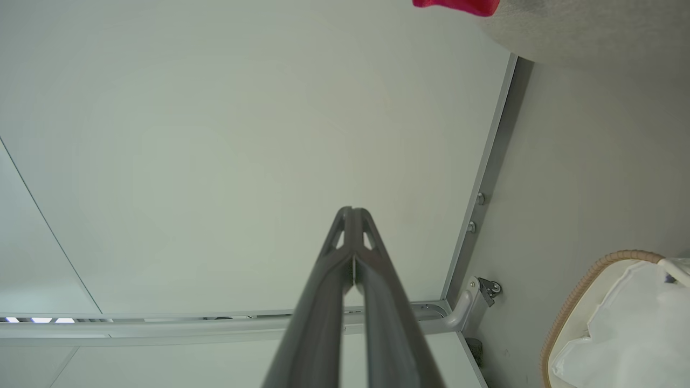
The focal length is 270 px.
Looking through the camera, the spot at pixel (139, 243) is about 71.6 cm away.
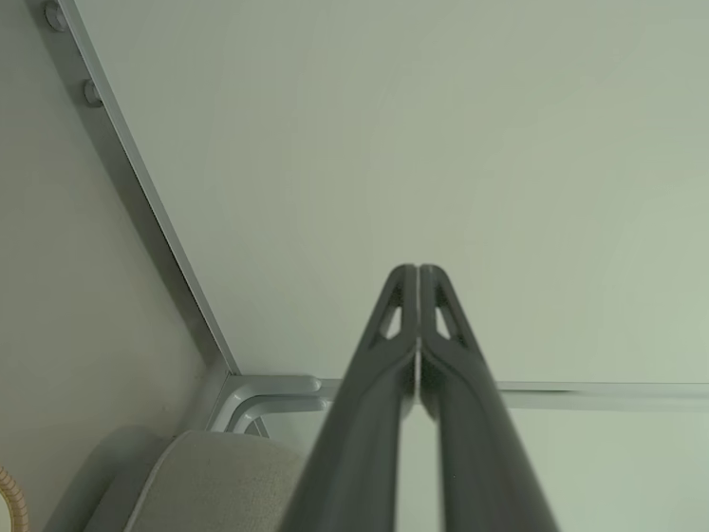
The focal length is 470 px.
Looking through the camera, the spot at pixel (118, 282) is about 72.5 cm away.
